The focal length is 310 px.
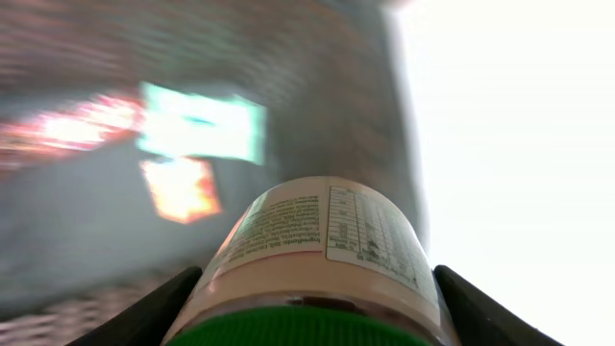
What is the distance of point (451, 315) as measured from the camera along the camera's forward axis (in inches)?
2.92

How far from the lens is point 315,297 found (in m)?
0.059

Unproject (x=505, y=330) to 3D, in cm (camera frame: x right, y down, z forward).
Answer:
(3.7, 3.0, 5.9)

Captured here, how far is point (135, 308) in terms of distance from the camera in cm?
6.7

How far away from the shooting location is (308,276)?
0.063m

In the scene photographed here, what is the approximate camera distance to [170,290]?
0.077m

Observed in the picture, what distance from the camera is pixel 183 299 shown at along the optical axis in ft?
0.257

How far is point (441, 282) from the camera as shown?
0.082 m

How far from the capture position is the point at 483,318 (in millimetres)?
63

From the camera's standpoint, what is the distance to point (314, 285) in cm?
6.1
